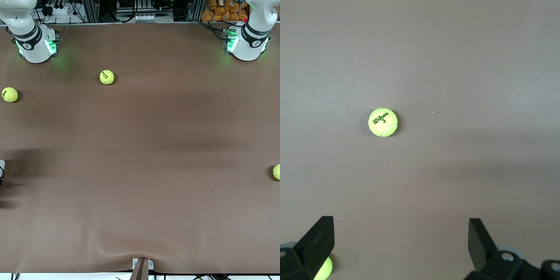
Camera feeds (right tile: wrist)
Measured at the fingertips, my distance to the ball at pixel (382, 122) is 37.7 cm.
